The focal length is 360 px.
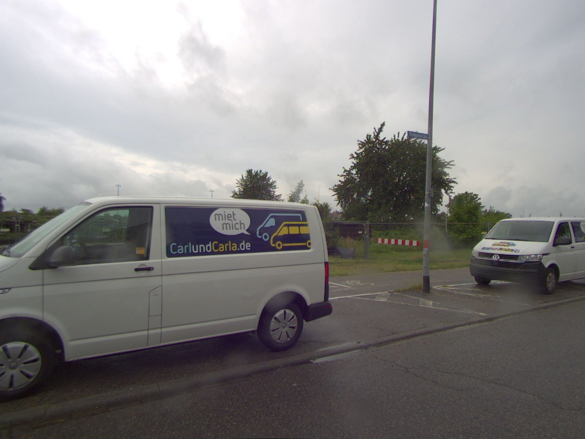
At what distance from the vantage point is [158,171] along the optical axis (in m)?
4.01

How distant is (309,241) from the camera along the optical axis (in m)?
5.16

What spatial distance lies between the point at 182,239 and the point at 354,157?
40.8 meters

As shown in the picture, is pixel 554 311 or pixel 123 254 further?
pixel 554 311

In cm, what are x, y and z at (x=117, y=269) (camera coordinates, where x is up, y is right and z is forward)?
(-50, -183, 365)

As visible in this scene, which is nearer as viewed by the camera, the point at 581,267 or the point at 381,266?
the point at 581,267

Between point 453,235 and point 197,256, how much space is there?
2940 cm

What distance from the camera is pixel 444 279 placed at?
10955 mm

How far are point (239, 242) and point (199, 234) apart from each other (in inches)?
20.8

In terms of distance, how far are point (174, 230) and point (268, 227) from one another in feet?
4.11

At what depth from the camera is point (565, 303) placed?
318 inches

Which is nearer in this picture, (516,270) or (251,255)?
(251,255)

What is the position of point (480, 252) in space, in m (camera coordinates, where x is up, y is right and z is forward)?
(-0.89, 5.23, 10.38)

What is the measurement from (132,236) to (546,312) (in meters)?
7.50

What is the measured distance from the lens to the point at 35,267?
331 centimetres

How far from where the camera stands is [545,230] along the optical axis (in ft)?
32.4

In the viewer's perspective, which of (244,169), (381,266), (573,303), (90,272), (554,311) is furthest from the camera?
(244,169)

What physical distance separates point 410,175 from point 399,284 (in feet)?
96.1

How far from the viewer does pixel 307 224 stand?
5.20m

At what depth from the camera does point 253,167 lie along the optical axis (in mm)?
74347

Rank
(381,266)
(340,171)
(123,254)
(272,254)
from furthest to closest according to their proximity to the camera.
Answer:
1. (340,171)
2. (381,266)
3. (272,254)
4. (123,254)

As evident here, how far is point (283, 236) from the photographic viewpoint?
4.89 metres

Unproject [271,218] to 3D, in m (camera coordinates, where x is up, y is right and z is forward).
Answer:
(0.01, -0.29, 4.85)
